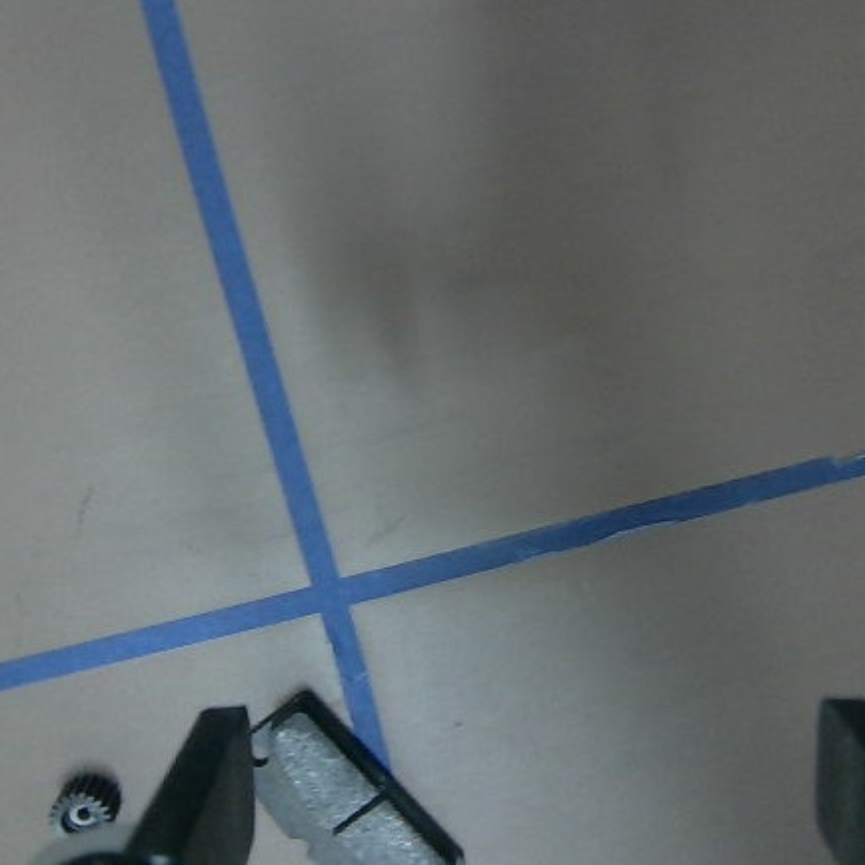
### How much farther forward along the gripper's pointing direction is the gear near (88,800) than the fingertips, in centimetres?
15.0

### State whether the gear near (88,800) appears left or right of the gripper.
left

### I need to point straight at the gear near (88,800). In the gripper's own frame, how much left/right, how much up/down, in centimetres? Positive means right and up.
-14.2, -10.3

